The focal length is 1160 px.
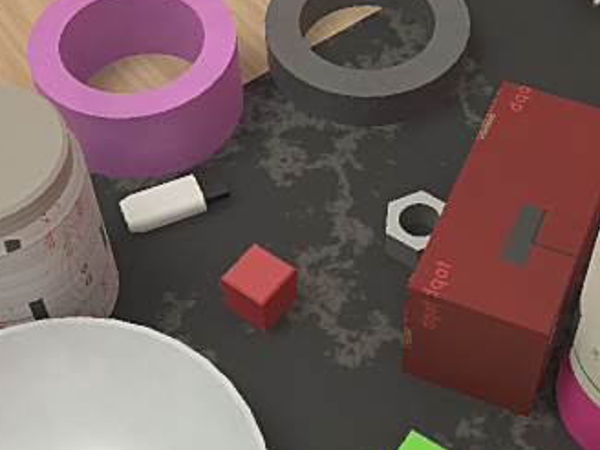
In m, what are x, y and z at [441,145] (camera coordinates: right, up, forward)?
(0.076, 0.043, 0.622)

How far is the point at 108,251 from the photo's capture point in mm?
547

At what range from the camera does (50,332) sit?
1.676 feet

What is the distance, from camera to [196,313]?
22.22 inches

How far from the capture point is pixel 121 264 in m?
0.584

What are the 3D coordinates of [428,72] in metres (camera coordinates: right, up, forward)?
(0.069, 0.082, 0.621)

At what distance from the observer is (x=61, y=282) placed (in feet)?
1.665

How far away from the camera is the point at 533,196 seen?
0.507 meters

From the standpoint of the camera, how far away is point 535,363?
1.594ft

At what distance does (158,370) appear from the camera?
1.670 feet

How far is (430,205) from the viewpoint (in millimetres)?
577
